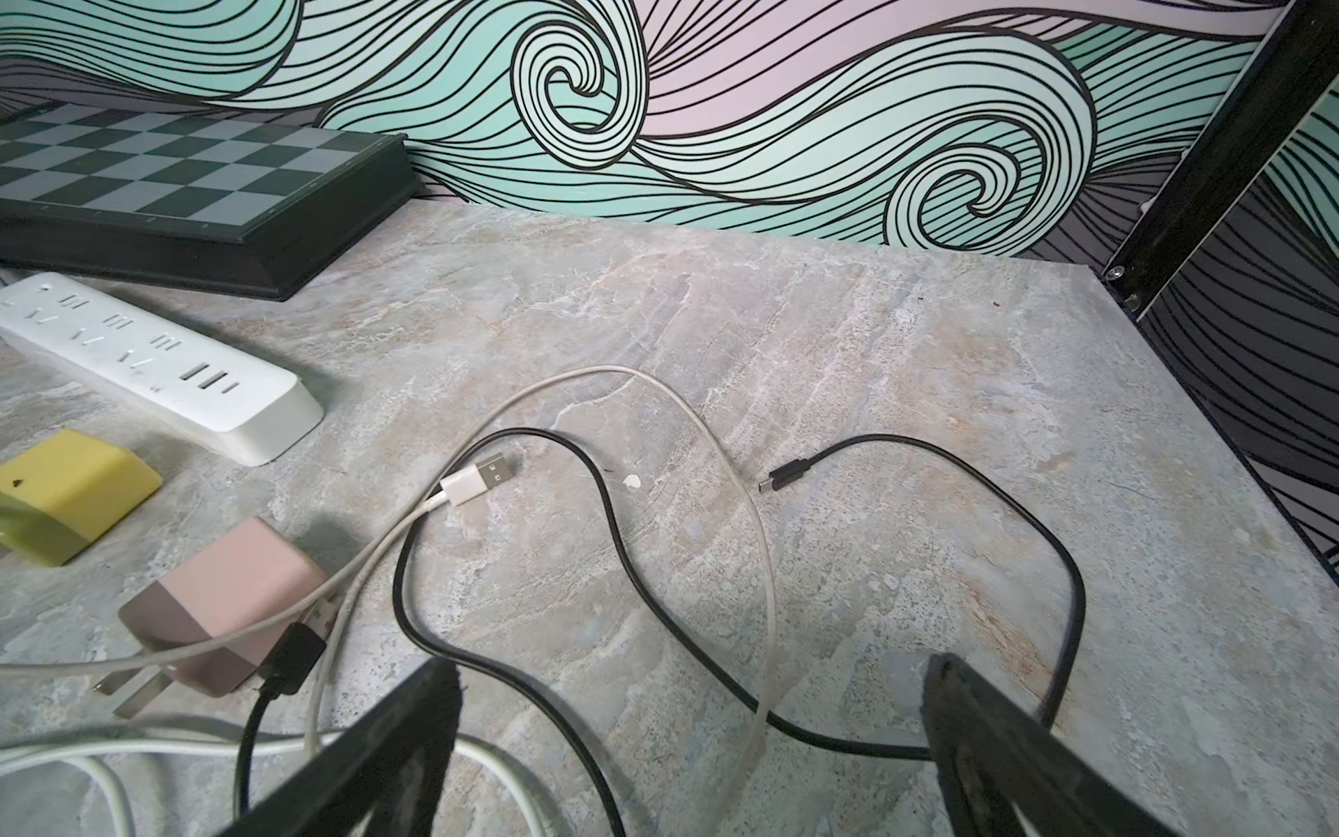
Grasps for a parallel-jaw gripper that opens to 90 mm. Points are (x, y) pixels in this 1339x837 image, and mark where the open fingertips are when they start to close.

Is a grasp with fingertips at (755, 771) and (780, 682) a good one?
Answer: Yes

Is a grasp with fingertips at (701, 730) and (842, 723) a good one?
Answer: No

